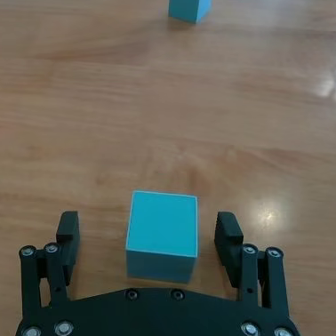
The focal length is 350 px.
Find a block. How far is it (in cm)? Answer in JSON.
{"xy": [163, 235], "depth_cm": 14.8}
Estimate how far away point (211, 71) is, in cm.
27.8
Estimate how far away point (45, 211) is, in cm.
19.4
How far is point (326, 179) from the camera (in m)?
0.204
